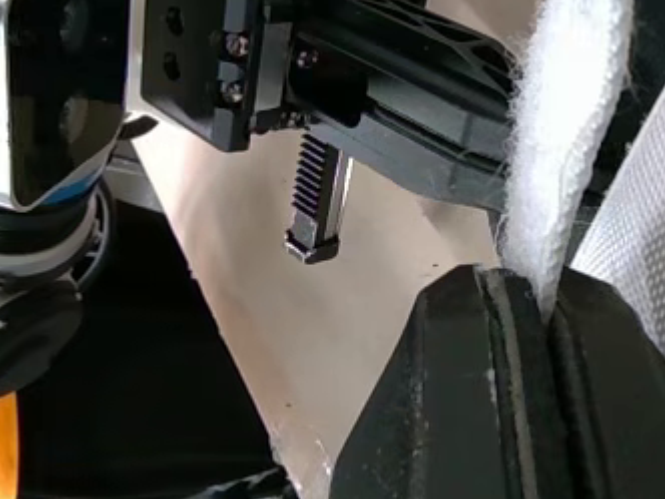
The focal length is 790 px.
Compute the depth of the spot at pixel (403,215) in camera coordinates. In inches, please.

8.8in

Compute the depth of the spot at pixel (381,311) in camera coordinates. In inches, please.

9.2in

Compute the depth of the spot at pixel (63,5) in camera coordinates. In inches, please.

5.3in

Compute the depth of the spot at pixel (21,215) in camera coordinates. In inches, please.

11.2in

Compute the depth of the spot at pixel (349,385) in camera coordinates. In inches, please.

9.9in

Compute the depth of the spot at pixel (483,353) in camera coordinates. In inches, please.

2.7in

